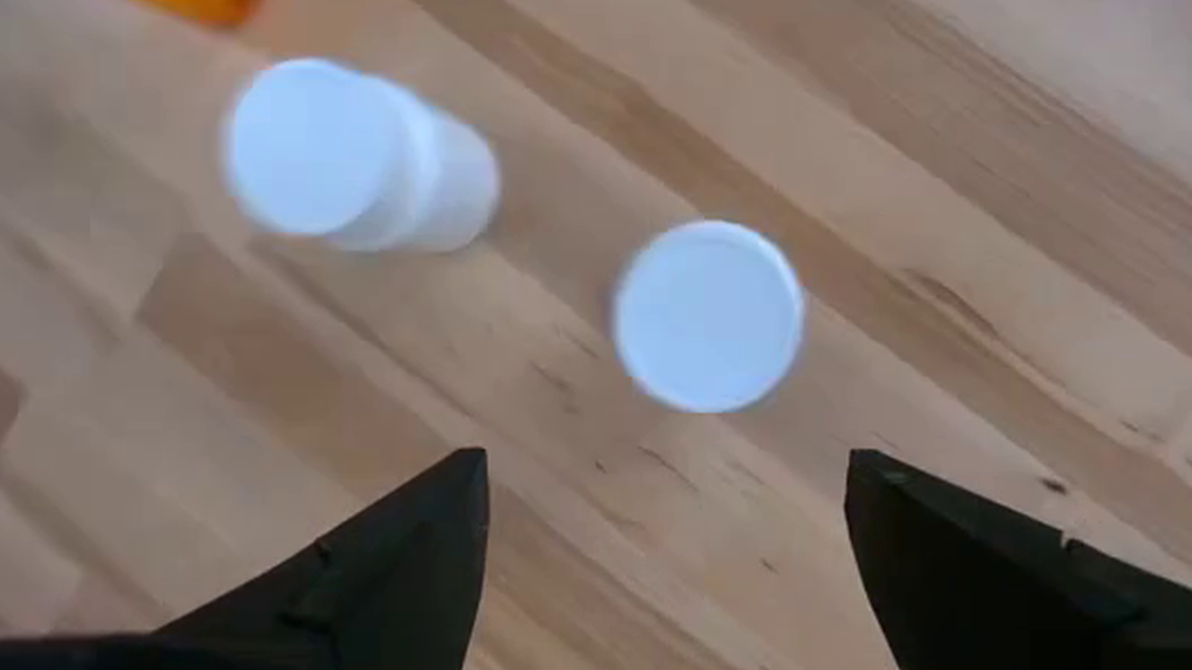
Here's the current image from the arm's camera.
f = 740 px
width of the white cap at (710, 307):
0.03 m
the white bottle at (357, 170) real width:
0.04 m
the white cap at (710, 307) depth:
0.14 m
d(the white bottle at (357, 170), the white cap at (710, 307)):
0.07 m
